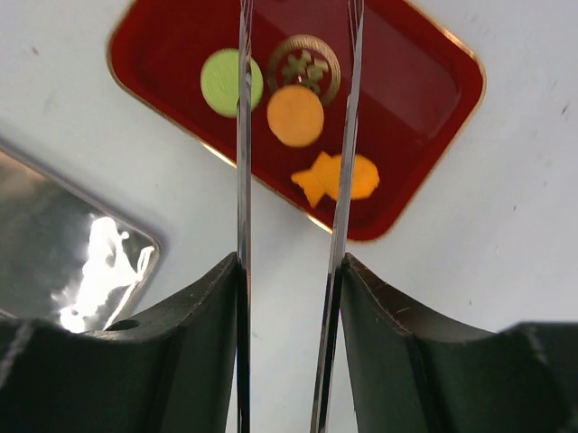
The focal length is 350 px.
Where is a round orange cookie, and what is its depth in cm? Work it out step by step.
Pixel: (295, 116)
Edge pixels: (295, 85), (295, 147)
Size in the image = 147 − 85 = 62 px
Actual size ≈ 4.5 cm
Depth = focal length × actual size ÷ size in the image = 350 × 4.5 ÷ 62 = 25.4 cm
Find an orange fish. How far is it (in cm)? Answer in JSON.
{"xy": [318, 180], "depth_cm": 26.0}
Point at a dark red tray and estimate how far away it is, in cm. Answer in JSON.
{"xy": [422, 78], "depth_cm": 27.1}
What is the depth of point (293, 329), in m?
0.29
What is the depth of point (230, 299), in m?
0.12
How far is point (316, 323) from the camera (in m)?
0.29
